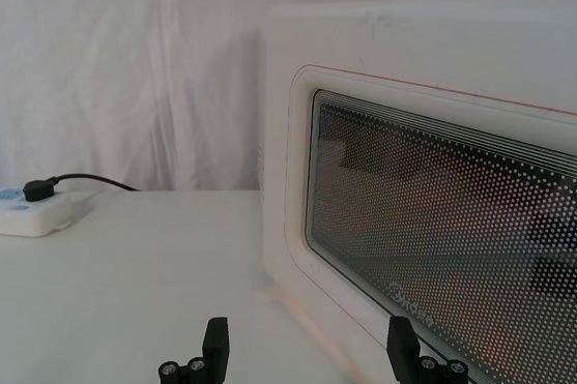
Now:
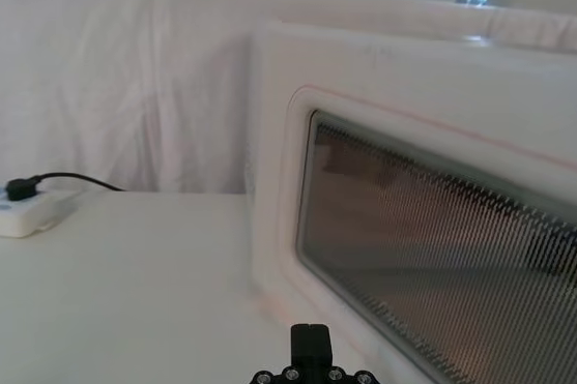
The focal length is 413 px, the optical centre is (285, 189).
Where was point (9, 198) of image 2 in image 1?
[27, 199]
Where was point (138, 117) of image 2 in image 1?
[151, 118]
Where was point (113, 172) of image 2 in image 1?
[129, 173]
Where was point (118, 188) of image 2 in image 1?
[134, 189]
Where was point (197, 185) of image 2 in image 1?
[212, 184]
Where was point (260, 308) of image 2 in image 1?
[273, 299]
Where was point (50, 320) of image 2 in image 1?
[65, 313]
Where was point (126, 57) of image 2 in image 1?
[137, 59]
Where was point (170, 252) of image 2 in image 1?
[183, 246]
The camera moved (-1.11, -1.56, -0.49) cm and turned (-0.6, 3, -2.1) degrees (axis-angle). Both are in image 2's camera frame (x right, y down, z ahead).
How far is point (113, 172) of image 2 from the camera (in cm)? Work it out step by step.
In image 1: (129, 173)
Lens distortion: small
With the camera's turn undone = (129, 173) rotated by (0.6, -3, 2.1) degrees = (104, 162)
Shift in y = 162 - 172 = -10 px
Pixels from centre = 162 - 189 = -27 px
Depth = (focal length * move down - pixels from centre * move ahead) / shift = (413 * (-1.56) - (-27) * (-0.49)) / (-10) = (-644.28 - 13.23) / (-10) = -657.51 / (-10) = 65.8 cm
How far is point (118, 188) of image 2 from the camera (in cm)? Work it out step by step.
In image 1: (134, 189)
Lens distortion: small
With the camera's turn undone = (134, 189) rotated by (0.6, -3, 2.1) degrees = (109, 179)
Shift in x = 109 - 118 = -9 px, too small to triangulate
Depth by eye ≈ 65.2 cm
